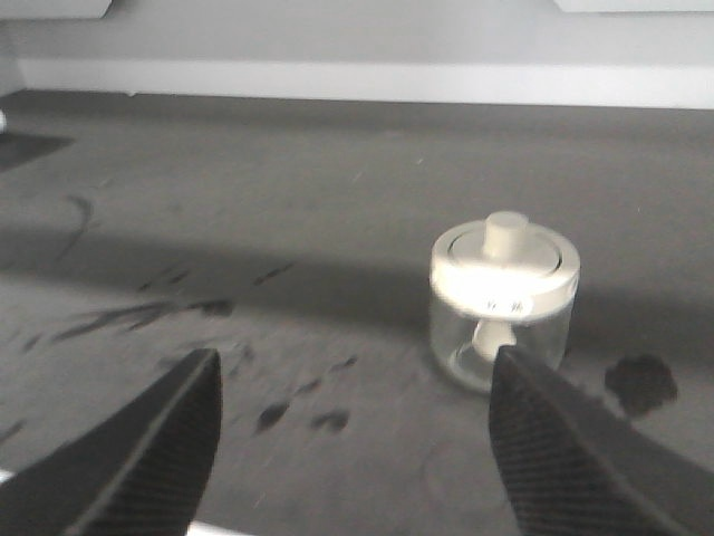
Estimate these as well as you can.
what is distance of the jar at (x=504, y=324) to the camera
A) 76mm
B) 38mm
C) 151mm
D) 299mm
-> D) 299mm
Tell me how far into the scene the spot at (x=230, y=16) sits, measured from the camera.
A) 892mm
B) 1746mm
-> A) 892mm
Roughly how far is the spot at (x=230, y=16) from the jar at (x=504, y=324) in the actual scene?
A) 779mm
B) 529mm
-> A) 779mm
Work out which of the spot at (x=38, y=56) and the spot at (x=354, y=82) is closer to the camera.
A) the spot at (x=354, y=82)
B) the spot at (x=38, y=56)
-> A) the spot at (x=354, y=82)
